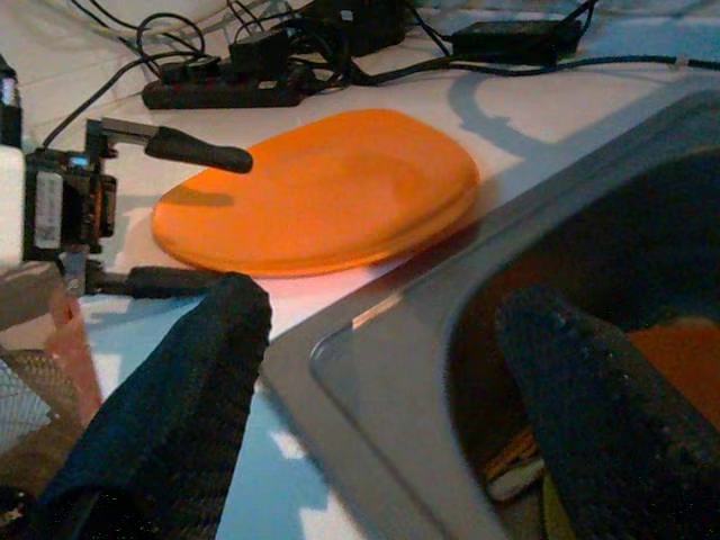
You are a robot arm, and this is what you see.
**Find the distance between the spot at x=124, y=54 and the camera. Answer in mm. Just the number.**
686

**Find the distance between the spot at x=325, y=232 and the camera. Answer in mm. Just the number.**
287

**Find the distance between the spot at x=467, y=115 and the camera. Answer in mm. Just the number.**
422

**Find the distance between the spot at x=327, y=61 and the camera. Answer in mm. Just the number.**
587

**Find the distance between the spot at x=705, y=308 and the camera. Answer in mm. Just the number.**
368

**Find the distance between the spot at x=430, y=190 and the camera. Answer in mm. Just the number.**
293

